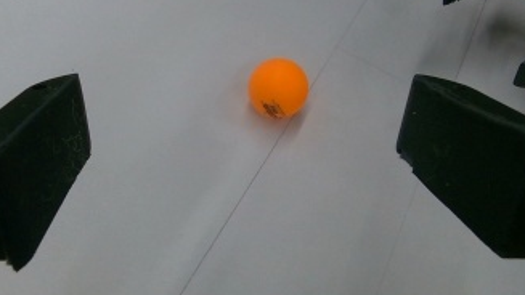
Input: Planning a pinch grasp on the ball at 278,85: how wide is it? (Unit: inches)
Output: 1.5 inches wide.
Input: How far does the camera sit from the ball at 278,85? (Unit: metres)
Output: Its depth is about 0.217 metres.
